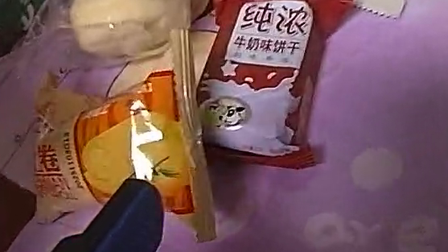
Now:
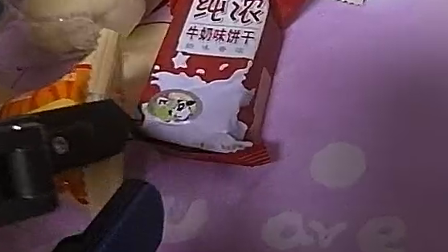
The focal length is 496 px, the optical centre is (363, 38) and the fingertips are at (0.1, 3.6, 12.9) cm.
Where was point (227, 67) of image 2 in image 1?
[275, 76]
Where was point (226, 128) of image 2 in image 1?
[274, 133]
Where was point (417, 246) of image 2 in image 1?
[447, 245]
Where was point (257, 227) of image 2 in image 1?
[300, 225]
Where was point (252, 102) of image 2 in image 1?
[298, 109]
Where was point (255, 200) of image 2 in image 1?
[299, 200]
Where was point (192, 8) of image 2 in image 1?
[239, 19]
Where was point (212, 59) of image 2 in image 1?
[260, 68]
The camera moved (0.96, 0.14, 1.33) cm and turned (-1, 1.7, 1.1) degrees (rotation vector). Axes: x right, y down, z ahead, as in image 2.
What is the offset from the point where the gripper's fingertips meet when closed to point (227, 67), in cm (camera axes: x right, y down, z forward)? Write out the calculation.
Same point in image 1: (275, 76)
Lens distortion: small
With the camera's turn undone = (275, 76) rotated by (1, -1.7, -1.1) degrees = (261, 69)
Disparity in x = 261 - 227 = 34 px
Pixels from centre = 261 - 363 = -102 px
Depth = (focal length * move right - pixels from centre * move ahead) / disparity = (496 * 0.96 - (-102) * 1.33) / 34 = (476.16 - (-135.66)) / 34 = 611.82 / 34 = 18.0 cm
Right of the camera = (x - centre x) * depth / focal length = (227 - 363) * 18.0 / 496 = -4.9 cm
Down from the camera = (y - centre y) * depth / focal length = (67 - 38) * 18.0 / 496 = 1.1 cm
From the fingertips = (right, down, depth) - fingertips = (-4.9, 1.1, 18.0) - (0.1, 3.6, 12.9) = (-5.0, -2.5, 5.1) cm
Between the fingers? no
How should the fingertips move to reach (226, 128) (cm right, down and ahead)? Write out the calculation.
Same point in image 1: (274, 133)
Lens distortion: too large to triangulate
Depth ≈ 16.1 cm
Right of the camera ≈ -4.6 cm
Down from the camera ≈ 3.0 cm
From the fingertips = (right, down, depth) - fingertips = (-4.6, 3.0, 16.1) - (0.1, 3.6, 12.9) = (-4.7, -0.6, 3.2) cm
Between the fingers? no
